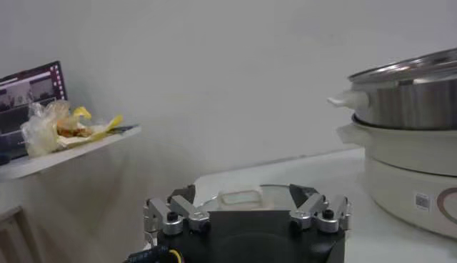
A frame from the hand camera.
**Question:** Length of the handle at (353, 99)?
**Answer:** About 2.1 in, I think.

**Question:** How far is the handle at (353, 99) from where the picture was taken?
**Answer:** That's 13.8 in.

